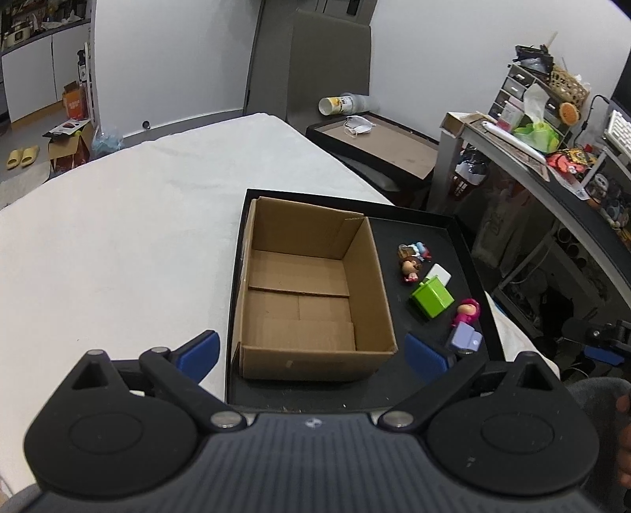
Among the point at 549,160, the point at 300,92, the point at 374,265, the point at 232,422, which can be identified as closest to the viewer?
the point at 232,422

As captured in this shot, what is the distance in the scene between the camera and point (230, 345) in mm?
320

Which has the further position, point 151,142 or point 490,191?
point 490,191

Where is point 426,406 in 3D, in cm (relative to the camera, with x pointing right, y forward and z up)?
(2.8, 6.3, -3.5)

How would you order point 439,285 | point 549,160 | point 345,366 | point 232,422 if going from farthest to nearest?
point 549,160 → point 439,285 → point 345,366 → point 232,422

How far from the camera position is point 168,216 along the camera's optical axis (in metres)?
0.440

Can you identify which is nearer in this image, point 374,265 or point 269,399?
point 269,399

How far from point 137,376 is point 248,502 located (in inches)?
2.55

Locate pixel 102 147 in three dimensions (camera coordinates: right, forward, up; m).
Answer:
(-0.983, 1.037, 0.550)

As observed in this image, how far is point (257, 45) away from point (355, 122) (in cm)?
101.5

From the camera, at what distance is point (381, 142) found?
0.843 metres

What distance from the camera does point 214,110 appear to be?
1514mm

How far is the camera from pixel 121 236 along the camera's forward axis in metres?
0.395

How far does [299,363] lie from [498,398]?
0.224 m

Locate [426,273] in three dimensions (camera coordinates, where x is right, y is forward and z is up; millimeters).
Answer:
(192, 473, -13)

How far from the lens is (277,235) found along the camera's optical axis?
39.8 cm

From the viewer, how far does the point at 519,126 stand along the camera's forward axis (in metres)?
0.479

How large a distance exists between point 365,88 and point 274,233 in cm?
89.9

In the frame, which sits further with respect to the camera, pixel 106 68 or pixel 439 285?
pixel 106 68

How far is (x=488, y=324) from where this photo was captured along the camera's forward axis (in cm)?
41.7

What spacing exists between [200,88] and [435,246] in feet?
5.000

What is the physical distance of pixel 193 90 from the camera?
132.5cm

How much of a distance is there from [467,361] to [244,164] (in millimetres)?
577
